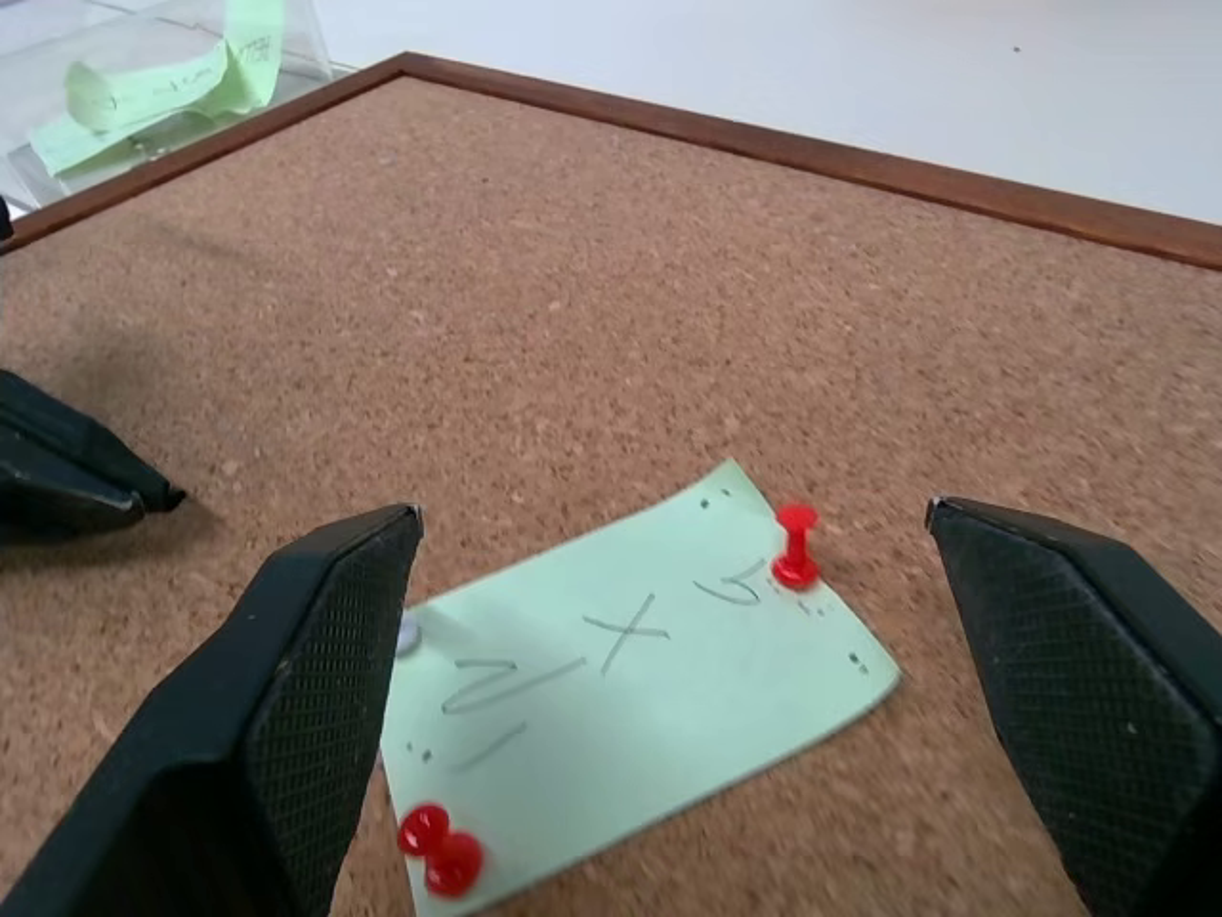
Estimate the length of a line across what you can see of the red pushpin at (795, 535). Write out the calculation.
Real size ~ 1.5 cm
Opposite edges: (795, 505), (795, 589)
Apparent size = 589 - 505 = 84 px
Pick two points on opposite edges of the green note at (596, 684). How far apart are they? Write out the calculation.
Real size ~ 7.1 cm
Opposite edges: (389, 787), (787, 591)
Apparent size = sqrt((787 - 389)**2 + (787 - 591)**2) = 444 px
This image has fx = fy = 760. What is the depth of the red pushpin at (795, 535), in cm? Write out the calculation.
Distance = focal length * real size / apparent size = 760 * 1.5 / 84 = 13.6 cm
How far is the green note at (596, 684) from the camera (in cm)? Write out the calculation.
Distance = focal length * real size / apparent size = 760 * 7.1 / 444 = 12.2 cm
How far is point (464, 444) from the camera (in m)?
0.164
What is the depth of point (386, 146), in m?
0.281
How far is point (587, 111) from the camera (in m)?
0.285
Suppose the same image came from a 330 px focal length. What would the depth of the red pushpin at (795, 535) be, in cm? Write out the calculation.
Distance = focal length * real size / apparent size = 330 * 1.5 / 84 = 5.9 cm
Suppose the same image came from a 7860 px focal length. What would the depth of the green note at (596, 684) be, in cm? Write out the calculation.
Distance = focal length * real size / apparent size = 7860 * 7.1 / 444 = 125.7 cm
